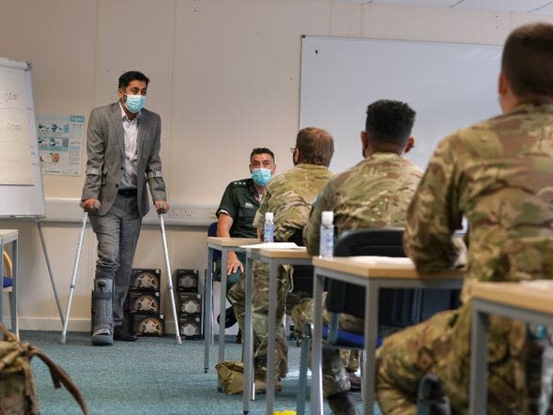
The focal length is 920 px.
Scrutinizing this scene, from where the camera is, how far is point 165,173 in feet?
23.6

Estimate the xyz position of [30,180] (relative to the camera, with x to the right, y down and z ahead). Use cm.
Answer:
(-177, -19, 664)

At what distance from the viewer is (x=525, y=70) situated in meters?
2.02

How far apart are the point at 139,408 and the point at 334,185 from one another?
4.97 feet

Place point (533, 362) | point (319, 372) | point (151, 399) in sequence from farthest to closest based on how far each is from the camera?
point (151, 399)
point (319, 372)
point (533, 362)

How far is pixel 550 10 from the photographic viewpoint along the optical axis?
24.6ft

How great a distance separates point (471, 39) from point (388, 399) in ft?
19.1

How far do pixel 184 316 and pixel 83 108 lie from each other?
1788 millimetres

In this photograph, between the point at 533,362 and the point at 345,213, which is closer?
the point at 533,362

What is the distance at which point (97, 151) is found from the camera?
6556 mm

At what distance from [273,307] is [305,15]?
169 inches

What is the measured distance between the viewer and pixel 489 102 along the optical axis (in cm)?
758

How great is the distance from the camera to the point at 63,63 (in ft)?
23.2

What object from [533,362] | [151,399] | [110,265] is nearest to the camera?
[533,362]

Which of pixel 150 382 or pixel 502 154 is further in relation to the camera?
pixel 150 382

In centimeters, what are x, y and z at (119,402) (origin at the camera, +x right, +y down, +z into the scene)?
(-72, 90, 425)

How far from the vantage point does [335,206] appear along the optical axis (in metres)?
3.29

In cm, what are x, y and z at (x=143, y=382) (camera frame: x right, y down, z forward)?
(-70, 92, 484)

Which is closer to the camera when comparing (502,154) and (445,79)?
(502,154)

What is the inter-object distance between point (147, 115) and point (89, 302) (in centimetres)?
156

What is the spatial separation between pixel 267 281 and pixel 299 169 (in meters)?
0.57

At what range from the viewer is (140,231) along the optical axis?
7.10 m

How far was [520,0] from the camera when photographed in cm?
714
